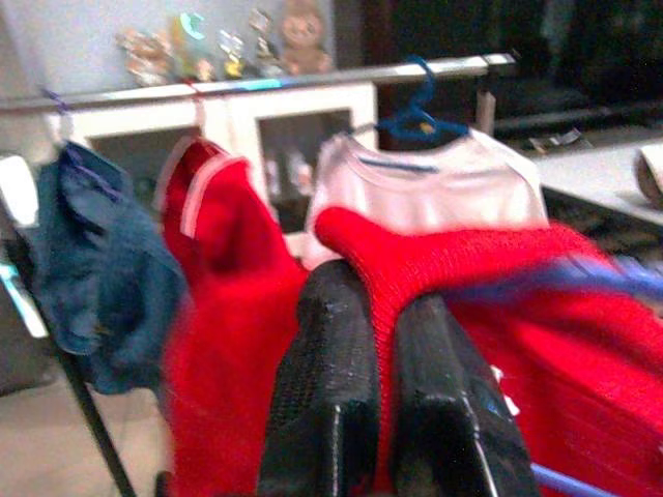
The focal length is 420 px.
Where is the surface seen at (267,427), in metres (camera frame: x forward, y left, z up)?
(0.062, 0.010, -0.026)

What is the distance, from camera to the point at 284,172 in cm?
99.3

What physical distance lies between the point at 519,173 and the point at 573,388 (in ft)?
1.701

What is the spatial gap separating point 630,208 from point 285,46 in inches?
34.72

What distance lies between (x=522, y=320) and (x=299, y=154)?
0.918m

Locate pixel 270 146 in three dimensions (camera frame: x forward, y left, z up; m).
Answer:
(0.951, 0.143, 0.229)

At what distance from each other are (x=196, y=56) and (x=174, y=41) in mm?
58

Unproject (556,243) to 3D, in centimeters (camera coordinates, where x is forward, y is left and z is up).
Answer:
(8.6, -4.6, 0.1)

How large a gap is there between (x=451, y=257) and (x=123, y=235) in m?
0.463

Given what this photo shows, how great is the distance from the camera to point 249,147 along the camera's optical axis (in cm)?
92.2

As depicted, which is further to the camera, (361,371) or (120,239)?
(120,239)

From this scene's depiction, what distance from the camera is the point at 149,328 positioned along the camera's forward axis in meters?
0.520

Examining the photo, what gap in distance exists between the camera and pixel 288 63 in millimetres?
1110

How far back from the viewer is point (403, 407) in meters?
0.060

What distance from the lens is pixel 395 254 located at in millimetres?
75

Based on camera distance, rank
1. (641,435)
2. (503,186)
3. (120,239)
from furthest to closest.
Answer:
1. (503,186)
2. (120,239)
3. (641,435)

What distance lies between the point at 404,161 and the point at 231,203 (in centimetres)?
26.5

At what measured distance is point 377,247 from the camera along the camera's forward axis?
0.255 ft

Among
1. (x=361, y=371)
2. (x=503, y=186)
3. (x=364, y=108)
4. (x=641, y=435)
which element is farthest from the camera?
(x=364, y=108)

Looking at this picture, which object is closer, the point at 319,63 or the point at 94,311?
the point at 94,311

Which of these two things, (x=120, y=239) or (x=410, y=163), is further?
(x=410, y=163)

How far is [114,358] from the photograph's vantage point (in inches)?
21.82

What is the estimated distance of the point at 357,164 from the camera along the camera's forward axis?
2.172 feet
